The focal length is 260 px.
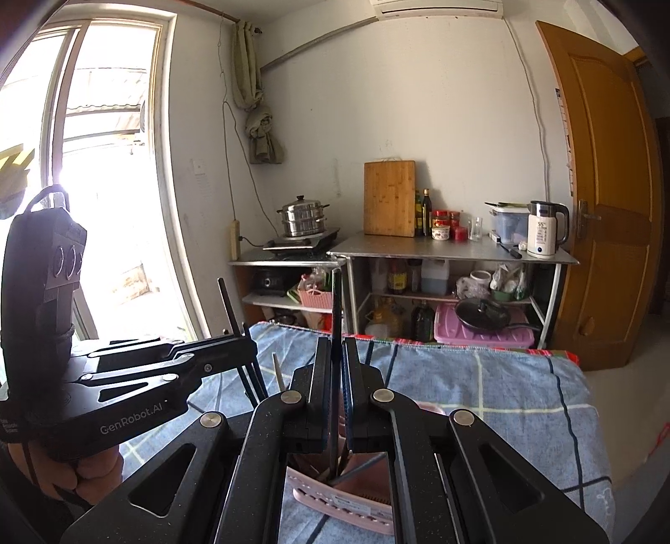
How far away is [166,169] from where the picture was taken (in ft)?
3.387

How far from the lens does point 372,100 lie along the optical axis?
1255mm

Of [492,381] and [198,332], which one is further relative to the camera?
[198,332]

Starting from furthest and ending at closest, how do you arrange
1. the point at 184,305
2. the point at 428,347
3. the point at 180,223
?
the point at 184,305, the point at 180,223, the point at 428,347

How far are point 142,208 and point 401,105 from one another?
3.158m

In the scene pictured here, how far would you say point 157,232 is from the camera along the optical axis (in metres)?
1.180

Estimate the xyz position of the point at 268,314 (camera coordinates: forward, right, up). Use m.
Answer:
(1.673, -0.433, -0.220)

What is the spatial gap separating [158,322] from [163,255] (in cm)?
150.4

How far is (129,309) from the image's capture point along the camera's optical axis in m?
2.696

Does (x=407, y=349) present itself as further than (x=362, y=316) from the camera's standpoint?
No

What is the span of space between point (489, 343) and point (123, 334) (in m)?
3.222

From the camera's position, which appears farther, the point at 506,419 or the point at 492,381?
the point at 492,381

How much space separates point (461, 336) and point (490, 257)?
1.307ft

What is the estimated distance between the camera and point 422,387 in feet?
1.273

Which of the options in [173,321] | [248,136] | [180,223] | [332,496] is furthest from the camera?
[173,321]

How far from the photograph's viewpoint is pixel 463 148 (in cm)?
116.4

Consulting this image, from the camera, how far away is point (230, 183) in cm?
137.7

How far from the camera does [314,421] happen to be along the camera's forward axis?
0.070 metres

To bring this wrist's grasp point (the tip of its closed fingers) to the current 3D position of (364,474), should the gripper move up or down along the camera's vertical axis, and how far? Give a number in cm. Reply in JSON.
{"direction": "down", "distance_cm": 14.3}

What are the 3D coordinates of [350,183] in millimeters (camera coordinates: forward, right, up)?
(1509, 107, 598)

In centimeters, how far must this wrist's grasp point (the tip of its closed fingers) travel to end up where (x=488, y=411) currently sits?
33.8

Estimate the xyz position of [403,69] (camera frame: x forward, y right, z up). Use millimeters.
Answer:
(1100, 419, 1257)

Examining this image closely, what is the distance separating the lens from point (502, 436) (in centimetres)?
25.5

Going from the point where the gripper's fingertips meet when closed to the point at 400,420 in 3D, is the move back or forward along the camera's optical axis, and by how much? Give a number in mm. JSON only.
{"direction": "back", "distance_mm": 63}

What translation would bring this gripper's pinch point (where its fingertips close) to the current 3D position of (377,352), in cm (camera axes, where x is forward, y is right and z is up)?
(36.7, 8.6, -10.7)

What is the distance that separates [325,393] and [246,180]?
1653 mm

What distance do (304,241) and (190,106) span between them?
103.1 cm
